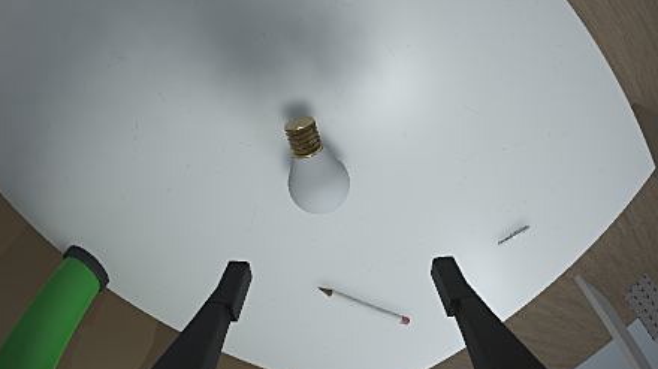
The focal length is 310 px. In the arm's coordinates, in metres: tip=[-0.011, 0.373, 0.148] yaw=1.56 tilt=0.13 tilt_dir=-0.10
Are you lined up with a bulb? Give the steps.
Bulb: pixel (314, 171)
Where the gripper would land: (340, 125)
Error right in the image: about -0.021 m
Error up in the image: about -0.021 m
Image right, in the arm's axes = (cos(yaw), sin(yaw)) = (cos(1.56), sin(1.56)) = (0.011, 1.000)
Image up, in the arm's axes = (-sin(yaw), cos(yaw)) = (-1.000, 0.011)
Move = error right * image right + error up * image up = -0.021 * (0.011, 1.000) + (-0.021) * (-1.000, 0.011) = (0.021, -0.021) m
Target = tip + move = (-0.011, 0.373) + (0.021, -0.021) = (0.010, 0.352) m
Distance to move = sqrt(0.021^2 + (-0.021)^2) = 0.030 m
Lined up (within 0.02 m)? 0.030 >= 0.02, so no
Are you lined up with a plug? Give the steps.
Plug: pixel (515, 235)
Where the gripper would land: (340, 125)
Error right in the image: about 0.208 m
Error up in the image: about -0.139 m
Image right, in the arm's axes = (cos(yaw), sin(yaw)) = (cos(1.56), sin(1.56)) = (0.011, 1.000)
Image up, in the arm's axes = (-sin(yaw), cos(yaw)) = (-1.000, 0.011)
Move = error right * image right + error up * image up = 0.208 * (0.011, 1.000) + (-0.139) * (-1.000, 0.011) = (0.141, 0.206) m
Target = tip + move = (-0.011, 0.373) + (0.141, 0.206) = (0.130, 0.579) m
Distance to move = sqrt(0.141^2 + 0.206^2) = 0.250 m
Lined up (within 0.02 m)? 0.250 >= 0.02, so no
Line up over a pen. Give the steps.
Pen: pixel (365, 307)
Where the gripper would land: (340, 125)
Error right in the image: about 0.029 m
Error up in the image: about -0.244 m
Image right, in the arm's axes = (cos(yaw), sin(yaw)) = (cos(1.56), sin(1.56)) = (0.011, 1.000)
Image up, in the arm's axes = (-sin(yaw), cos(yaw)) = (-1.000, 0.011)
Move = error right * image right + error up * image up = 0.029 * (0.011, 1.000) + (-0.244) * (-1.000, 0.011) = (0.244, 0.026) m
Target = tip + move = (-0.011, 0.373) + (0.244, 0.026) = (0.233, 0.399) m
Distance to move = sqrt(0.244^2 + 0.026^2) = 0.245 m
Already lined up (within 0.02 m)? 0.245 >= 0.02, so no
